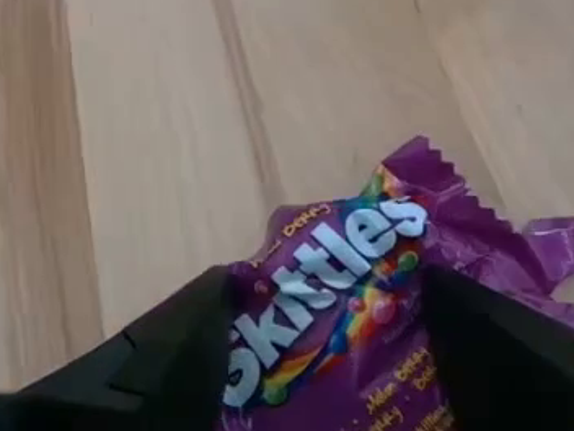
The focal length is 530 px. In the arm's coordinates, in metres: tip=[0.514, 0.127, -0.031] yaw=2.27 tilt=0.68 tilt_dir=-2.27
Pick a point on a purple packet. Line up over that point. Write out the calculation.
Purple packet: pixel (336, 417)
Going straight down, the gripper lands at: (333, 282)
Error right in the image ≈ 0.001 m
Error up in the image ≈ -0.025 m
Image right, in the arm's axes = (cos(yaw), sin(yaw)) = (cos(2.27), sin(2.27)) = (-0.644, 0.765)
Image up, in the arm's axes = (-sin(yaw), cos(yaw)) = (-0.765, -0.644)
Move = error right × image right + error up × image up = 0.001 × (-0.644, 0.765) + (-0.025) × (-0.765, -0.644) = (0.018, 0.017) m
Goal = tip + move = (0.514, 0.127) + (0.018, 0.017) = (0.532, 0.144) m
Distance to move = √(0.018² + 0.017²) = 0.025 m
Lined up already (within 0.02 m)? 0.025 ≥ 0.02, so no
